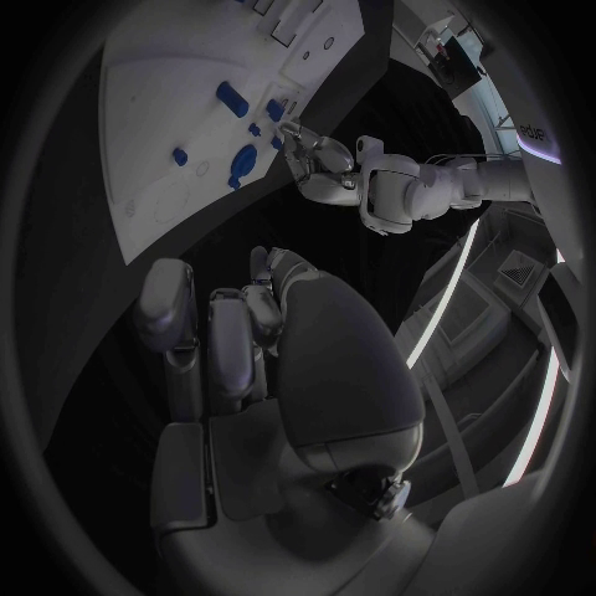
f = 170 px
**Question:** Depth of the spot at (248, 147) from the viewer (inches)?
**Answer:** About 9.7 in.

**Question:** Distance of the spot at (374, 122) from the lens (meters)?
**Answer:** 0.759 m or so.

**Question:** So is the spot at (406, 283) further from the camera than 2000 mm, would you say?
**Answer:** no

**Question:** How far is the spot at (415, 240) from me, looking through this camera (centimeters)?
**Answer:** I'd say 101.1 cm.

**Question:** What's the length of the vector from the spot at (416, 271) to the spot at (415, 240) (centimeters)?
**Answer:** ~21.6 cm

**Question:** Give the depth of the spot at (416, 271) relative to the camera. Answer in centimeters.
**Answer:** That's 111.5 cm.

